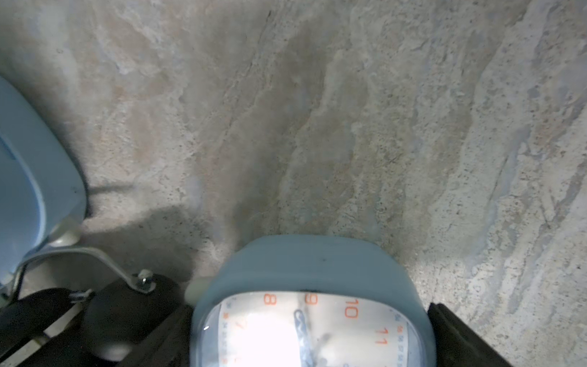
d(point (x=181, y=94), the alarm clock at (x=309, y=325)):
0.104 metres
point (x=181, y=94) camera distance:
0.112 metres
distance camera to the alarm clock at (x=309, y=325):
0.082 metres
